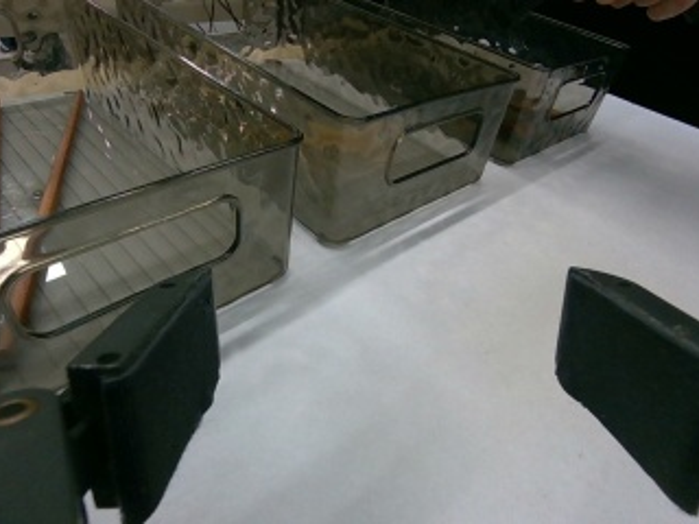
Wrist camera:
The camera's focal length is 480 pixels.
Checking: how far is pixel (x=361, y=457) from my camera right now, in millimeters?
174 mm
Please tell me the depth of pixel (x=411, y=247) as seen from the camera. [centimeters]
28 cm
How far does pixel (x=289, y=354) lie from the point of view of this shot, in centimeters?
21 cm
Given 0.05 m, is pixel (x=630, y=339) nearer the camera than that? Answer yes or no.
no
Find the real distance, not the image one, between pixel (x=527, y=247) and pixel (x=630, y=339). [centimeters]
22 cm
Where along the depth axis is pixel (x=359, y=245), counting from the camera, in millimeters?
270 mm
